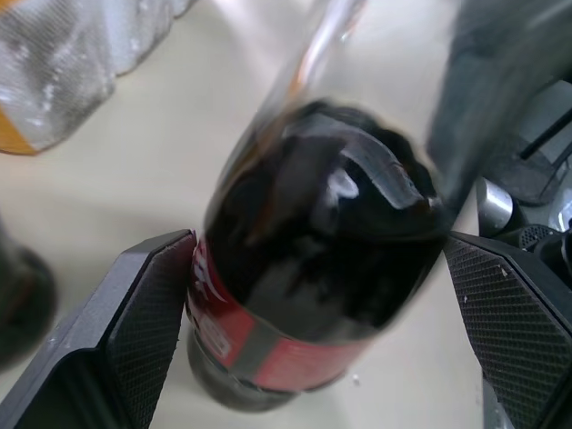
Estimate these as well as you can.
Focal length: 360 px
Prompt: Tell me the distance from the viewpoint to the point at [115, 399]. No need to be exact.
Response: 6 centimetres.

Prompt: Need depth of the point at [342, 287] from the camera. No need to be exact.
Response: 7 centimetres.

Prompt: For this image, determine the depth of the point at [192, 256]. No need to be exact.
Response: 9 centimetres.

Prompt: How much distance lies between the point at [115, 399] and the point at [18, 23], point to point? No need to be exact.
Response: 16 centimetres.

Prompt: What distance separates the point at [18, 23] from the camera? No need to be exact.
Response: 14 centimetres.

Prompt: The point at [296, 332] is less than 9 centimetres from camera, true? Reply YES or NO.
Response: YES.

